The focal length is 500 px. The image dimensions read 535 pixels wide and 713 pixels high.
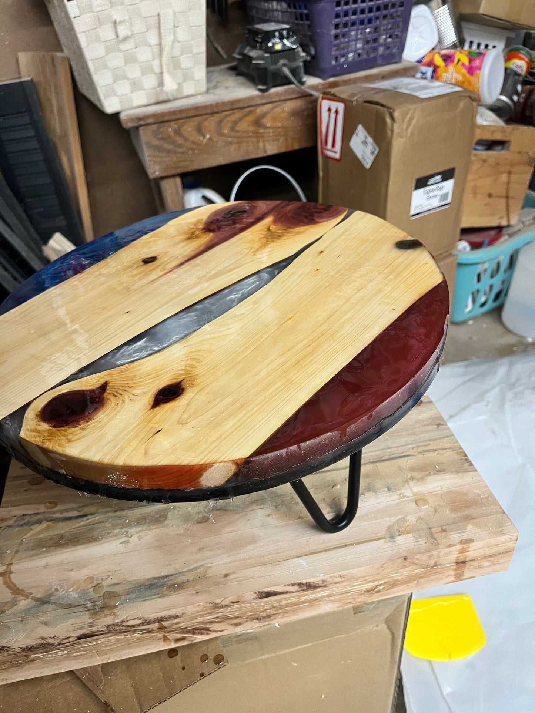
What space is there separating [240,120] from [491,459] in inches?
40.7

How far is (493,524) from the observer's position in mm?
696

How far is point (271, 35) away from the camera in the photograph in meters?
1.16

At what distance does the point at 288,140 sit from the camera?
1269 millimetres

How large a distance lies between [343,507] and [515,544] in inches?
9.4

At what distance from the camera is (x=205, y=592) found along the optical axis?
648 millimetres

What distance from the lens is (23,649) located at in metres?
0.62

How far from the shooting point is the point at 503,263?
1.59 m

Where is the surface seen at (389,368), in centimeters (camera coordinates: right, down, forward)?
(12, 1, 50)

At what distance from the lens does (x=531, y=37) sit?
67.5 inches

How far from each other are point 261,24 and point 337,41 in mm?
197

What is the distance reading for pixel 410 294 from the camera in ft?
1.96

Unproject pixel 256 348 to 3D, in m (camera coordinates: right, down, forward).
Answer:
(-0.01, -0.01, 0.54)

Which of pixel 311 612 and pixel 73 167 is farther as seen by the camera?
pixel 73 167

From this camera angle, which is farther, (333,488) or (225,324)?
(333,488)

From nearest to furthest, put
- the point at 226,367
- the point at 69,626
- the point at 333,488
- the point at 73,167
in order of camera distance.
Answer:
the point at 226,367
the point at 69,626
the point at 333,488
the point at 73,167

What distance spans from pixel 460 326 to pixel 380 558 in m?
1.19

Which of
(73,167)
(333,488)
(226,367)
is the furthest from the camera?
(73,167)

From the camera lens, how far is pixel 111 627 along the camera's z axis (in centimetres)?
63

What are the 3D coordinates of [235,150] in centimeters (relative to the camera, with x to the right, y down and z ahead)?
(-8, -51, 123)

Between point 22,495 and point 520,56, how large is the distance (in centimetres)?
188

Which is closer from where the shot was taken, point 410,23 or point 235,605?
point 235,605

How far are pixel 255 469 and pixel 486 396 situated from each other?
3.75 ft
